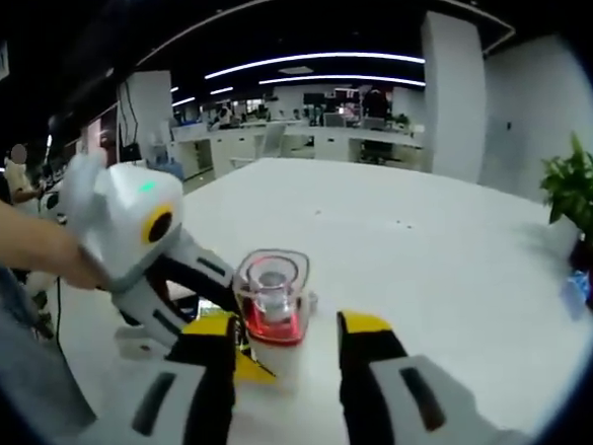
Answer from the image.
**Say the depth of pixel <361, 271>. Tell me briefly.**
33.6 cm.

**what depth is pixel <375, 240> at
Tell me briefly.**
It's about 41.1 cm away.

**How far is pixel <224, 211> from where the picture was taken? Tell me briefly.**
About 55.2 cm from the camera.

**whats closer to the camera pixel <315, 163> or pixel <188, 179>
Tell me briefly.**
Pixel <315, 163> is the nearer one.

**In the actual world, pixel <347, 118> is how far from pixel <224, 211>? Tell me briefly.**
It comes to 389.9 cm.

